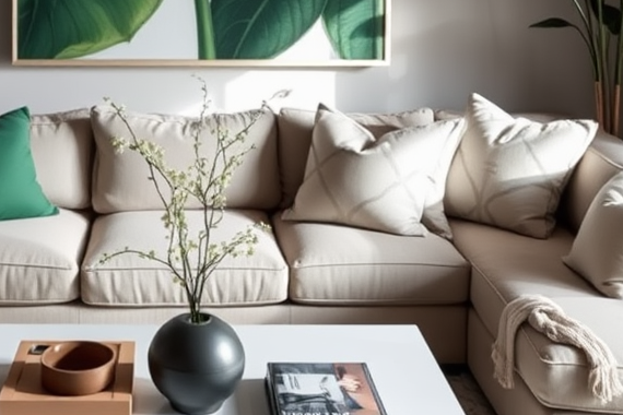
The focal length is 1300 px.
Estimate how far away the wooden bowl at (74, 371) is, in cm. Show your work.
Opposite edges: (40, 367), (116, 367)
Real span ~ 15.9 cm
Span in the image = 116 - 40 = 76 px
Distance = focal length * real span / span in the image = 1300 * 15.9 / 76 = 272.0 cm
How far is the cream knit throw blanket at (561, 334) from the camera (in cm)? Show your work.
Opposite edges: (492, 361), (616, 362)
Real span ~ 29.2 cm
Span in the image = sqrt((616 - 492)**2 + (362 - 361)**2) = 124 px
Distance = focal length * real span / span in the image = 1300 * 29.2 / 124 = 306.1 cm
